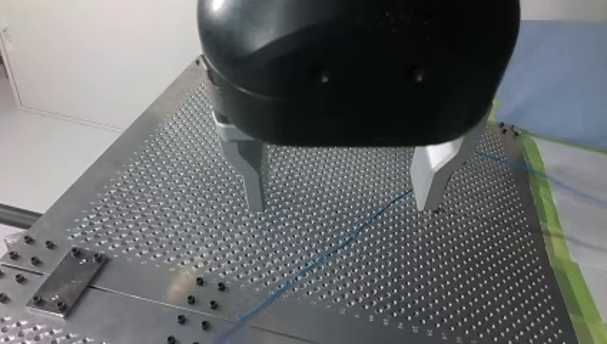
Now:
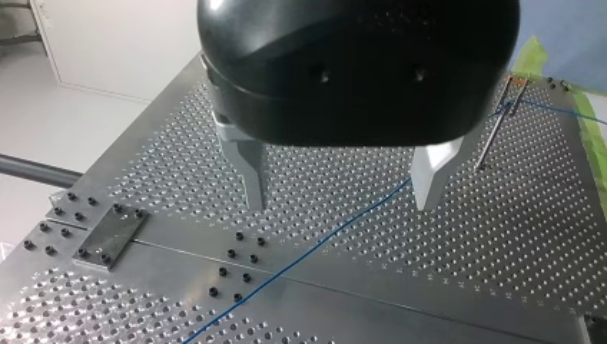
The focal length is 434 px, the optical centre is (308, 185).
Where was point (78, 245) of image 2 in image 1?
[32, 292]
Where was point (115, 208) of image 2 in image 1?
[73, 252]
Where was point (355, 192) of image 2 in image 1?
[316, 235]
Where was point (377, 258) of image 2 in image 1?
[335, 303]
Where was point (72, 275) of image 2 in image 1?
[25, 324]
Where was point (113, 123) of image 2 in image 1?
[75, 150]
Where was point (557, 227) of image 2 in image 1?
[505, 270]
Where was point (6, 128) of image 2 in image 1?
out of view
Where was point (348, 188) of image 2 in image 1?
[309, 231]
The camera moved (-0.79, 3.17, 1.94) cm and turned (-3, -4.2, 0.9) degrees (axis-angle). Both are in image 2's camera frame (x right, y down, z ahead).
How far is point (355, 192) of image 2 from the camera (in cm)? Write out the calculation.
In image 1: (316, 235)
Lens distortion: small
Corrected for the turn = (316, 235) rotated by (3, 4.2, -0.9) degrees = (348, 212)
Shift in y = 212 - 192 = 20 px
Pixels from centre = 212 - 185 = 27 px
Depth = (focal length * move down - pixels from centre * move ahead) / shift = (434 * 3.17 - 27 * 1.94) / 20 = (1375.78 - 52.38) / 20 = 1323.4 / 20 = 66.2 cm
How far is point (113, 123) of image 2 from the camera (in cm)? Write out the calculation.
In image 1: (75, 150)
Lens distortion: small
Corrected for the turn = (75, 150) rotated by (3, 4.2, -0.9) degrees = (113, 132)
Shift in y = 132 - 123 = 9 px, too small to triangulate
Depth ~ 183.9 cm
